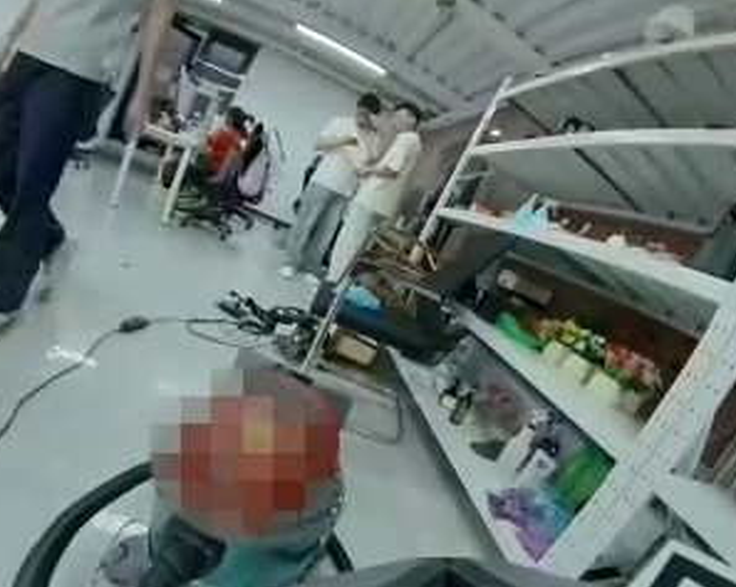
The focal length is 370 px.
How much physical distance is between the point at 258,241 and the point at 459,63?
3201 mm

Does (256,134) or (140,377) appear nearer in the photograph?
(140,377)

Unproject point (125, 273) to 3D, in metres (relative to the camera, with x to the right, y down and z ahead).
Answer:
(-1.347, -0.149, 2.005)

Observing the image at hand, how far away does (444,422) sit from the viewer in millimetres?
1471

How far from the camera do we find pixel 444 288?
53.01 inches

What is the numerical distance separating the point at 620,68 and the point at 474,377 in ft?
5.46

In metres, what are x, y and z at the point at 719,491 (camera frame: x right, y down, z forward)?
(0.906, 0.486, 0.614)

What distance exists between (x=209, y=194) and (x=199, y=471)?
3690 millimetres

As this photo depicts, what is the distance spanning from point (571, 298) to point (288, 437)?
1.75m

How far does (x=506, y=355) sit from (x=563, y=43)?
3150mm

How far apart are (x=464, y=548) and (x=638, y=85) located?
2.02 metres

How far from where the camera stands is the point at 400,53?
4.78 meters

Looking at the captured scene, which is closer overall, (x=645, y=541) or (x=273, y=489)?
(x=273, y=489)

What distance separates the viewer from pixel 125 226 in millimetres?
2851

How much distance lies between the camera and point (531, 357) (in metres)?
1.23

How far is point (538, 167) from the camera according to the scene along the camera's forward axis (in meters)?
1.85

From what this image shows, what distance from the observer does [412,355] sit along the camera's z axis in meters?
1.40

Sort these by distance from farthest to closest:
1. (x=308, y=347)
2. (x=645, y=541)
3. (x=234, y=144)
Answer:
(x=234, y=144) > (x=308, y=347) > (x=645, y=541)

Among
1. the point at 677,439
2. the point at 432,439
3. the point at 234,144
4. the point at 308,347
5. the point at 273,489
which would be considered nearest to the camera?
the point at 273,489

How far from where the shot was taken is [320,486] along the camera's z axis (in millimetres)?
547

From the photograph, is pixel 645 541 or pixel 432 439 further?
pixel 432 439

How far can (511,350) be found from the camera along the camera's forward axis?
118.5 cm

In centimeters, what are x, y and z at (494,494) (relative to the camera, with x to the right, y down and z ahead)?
(38.5, 62.8, 101.5)
